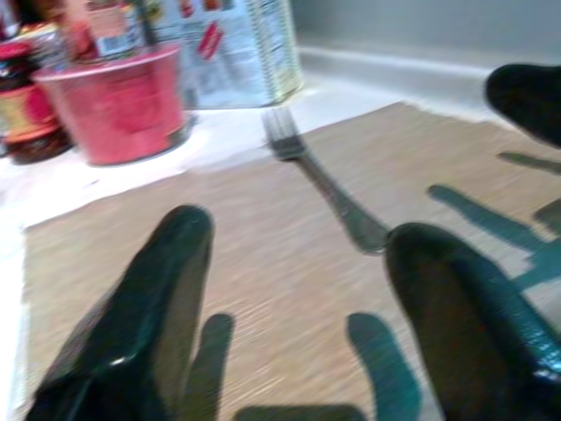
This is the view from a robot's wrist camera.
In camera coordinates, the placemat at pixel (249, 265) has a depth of 8 in.
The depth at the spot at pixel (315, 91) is 18 in.
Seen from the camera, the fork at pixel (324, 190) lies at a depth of 10 in.
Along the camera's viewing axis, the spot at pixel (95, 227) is 10 in out.
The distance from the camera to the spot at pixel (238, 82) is 17 in.
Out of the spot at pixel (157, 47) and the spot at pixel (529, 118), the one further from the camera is the spot at pixel (157, 47).
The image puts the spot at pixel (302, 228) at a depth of 9 in.
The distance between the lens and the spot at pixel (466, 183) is 9 in.
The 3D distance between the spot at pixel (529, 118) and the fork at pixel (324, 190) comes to 5 in.
